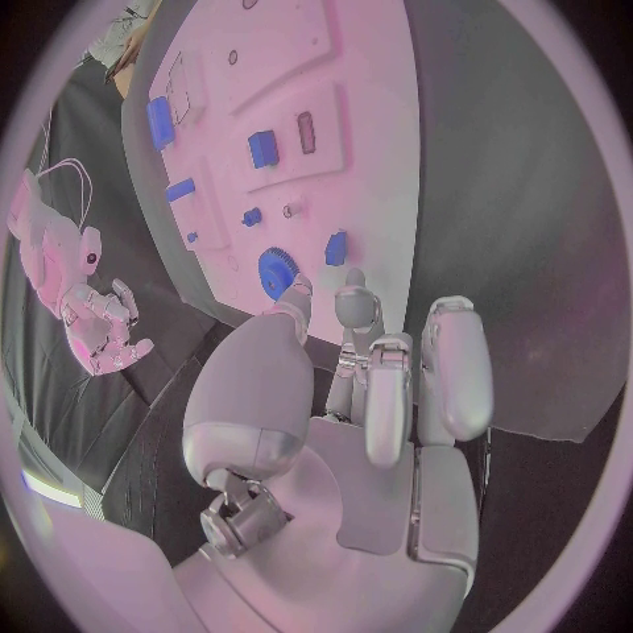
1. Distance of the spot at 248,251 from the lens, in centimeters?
22.5
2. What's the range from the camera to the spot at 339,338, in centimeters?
22.1
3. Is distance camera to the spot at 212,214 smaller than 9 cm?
No.
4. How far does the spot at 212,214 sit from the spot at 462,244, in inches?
10.8
